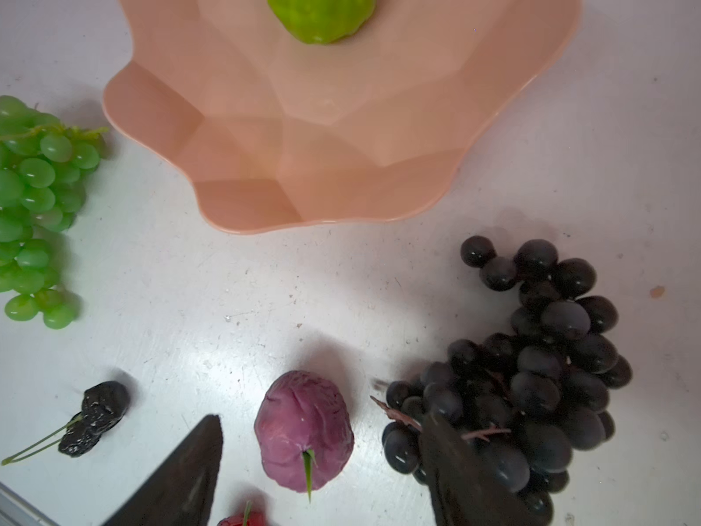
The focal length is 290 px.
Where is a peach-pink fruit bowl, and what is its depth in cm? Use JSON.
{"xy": [304, 134], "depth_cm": 20.7}
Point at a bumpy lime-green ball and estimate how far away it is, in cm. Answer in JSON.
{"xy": [319, 20], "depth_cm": 17.2}
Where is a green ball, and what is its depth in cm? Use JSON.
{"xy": [21, 307], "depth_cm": 21.8}
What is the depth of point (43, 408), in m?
0.249
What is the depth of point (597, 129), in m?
0.181
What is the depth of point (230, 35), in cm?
21.2
